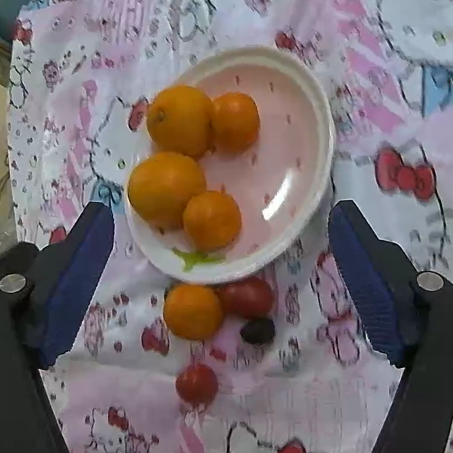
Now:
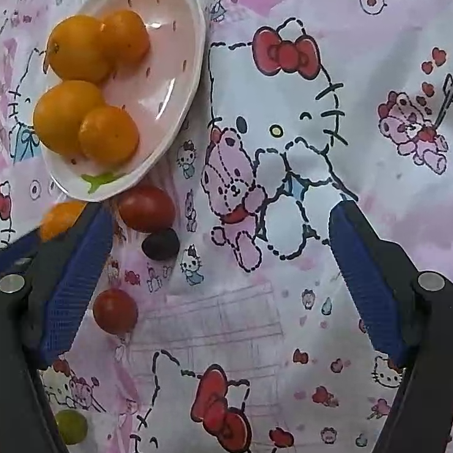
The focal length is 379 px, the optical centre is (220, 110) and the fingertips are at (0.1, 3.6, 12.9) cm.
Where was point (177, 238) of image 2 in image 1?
[274, 326]
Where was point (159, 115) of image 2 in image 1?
[269, 209]
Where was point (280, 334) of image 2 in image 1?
[365, 419]
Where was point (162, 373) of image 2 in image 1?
[236, 441]
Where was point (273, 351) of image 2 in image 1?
[358, 432]
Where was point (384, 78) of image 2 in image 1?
out of view
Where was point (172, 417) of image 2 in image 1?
out of view
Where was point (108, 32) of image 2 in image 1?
[223, 115]
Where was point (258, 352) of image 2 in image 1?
[342, 432]
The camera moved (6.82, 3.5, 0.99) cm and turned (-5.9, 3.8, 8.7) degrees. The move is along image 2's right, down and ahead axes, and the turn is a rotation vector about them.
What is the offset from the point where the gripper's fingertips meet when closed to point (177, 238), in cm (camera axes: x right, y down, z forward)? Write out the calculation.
Match in image 1: (274, 326)
Lens distortion: too large to triangulate
Depth by eye ≈ 22.7 cm
Right of the camera ≈ -2.7 cm
Down from the camera ≈ 8.0 cm
From the fingertips = (right, down, depth) - fingertips = (-2.7, 8.0, 22.7) - (0.1, 3.6, 12.9) = (-2.8, 4.4, 9.8) cm
Between the fingers? no
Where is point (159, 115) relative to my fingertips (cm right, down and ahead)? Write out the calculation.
Match in image 1: (269, 209)
Lens distortion: small
Without the rotation = (269, 209) rotated by (5.9, -3.8, -8.7) degrees = (254, 161)
Disparity in x = 254 - 159 = 95 px
Pixels from centre = 254 - 220 = 34 px
Depth = (focal length · move right - pixels from centre · move ahead) / disparity = (379 · 6.82 - 34 · 0.99) / 95 = (2584.78 - 33.66) / 95 = 2551.12 / 95 = 26.9 cm
Right of the camera = (x - centre x) · depth / focal length = (159 - 220) · 26.9 / 379 = -4.3 cm
Down from the camera = (y - centre y) · depth / focal length = (115 - 110) · 26.9 / 379 = 0.4 cm
From the fingertips = (right, down, depth) - fingertips = (-4.3, 0.4, 26.9) - (0.1, 3.6, 12.9) = (-4.4, -3.2, 14.0) cm
Between the fingers? no
